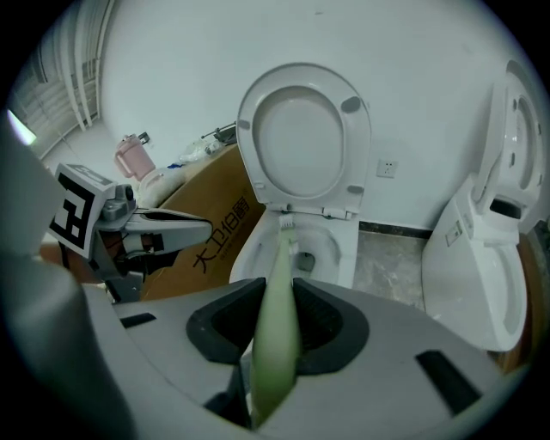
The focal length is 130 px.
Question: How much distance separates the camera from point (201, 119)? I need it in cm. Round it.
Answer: Around 59 cm.

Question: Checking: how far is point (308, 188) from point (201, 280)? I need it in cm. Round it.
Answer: Around 50 cm.

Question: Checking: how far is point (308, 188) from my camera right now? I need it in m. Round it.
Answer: Around 0.38 m.

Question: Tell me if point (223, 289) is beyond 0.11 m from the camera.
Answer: Nope.

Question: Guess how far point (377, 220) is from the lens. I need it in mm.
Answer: Around 660 mm.

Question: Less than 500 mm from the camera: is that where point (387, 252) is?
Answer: Nope.

